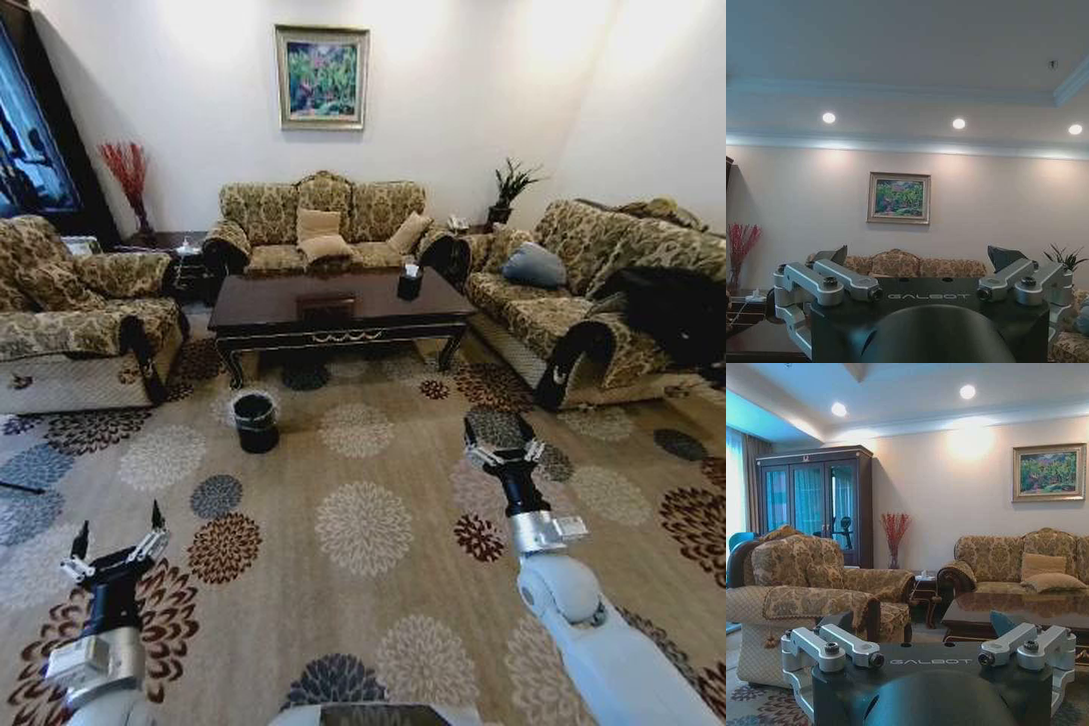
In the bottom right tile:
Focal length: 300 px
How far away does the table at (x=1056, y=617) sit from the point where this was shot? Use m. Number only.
1.65
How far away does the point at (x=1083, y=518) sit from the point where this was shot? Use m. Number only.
3.34
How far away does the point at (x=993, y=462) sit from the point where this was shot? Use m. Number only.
3.58
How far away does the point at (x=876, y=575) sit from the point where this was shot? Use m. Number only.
2.51
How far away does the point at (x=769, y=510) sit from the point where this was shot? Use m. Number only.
4.03
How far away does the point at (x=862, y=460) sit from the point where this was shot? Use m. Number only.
3.69
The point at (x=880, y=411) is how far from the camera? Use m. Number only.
3.67
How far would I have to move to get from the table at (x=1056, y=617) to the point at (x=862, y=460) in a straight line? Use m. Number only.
2.85
